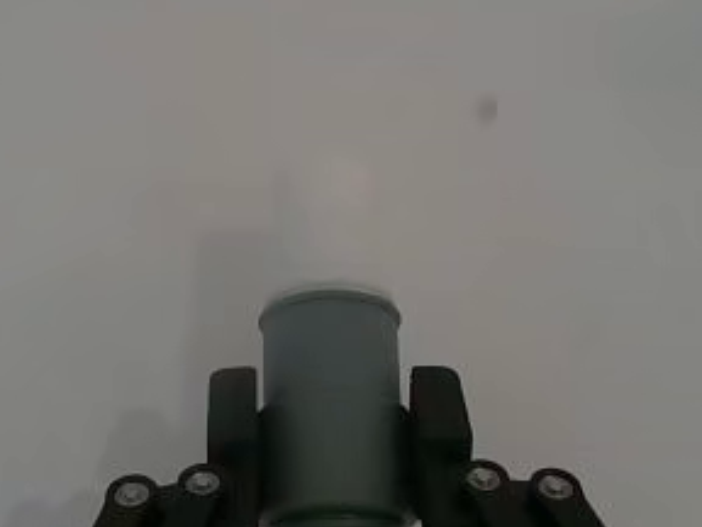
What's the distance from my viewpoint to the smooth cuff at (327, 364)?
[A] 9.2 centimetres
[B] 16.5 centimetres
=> B
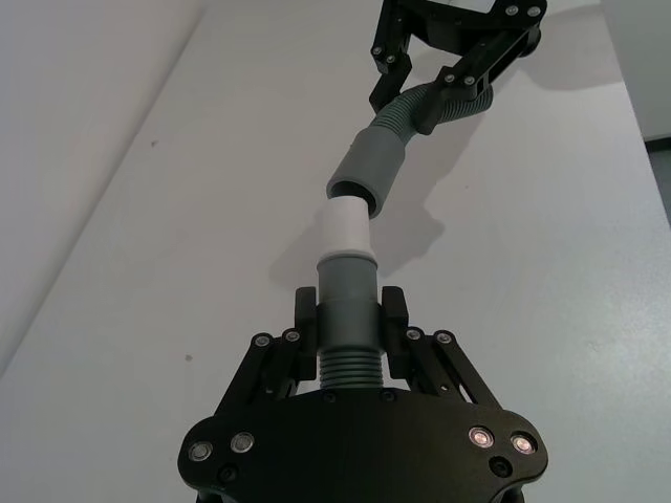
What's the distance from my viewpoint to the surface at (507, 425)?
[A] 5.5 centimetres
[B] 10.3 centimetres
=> B
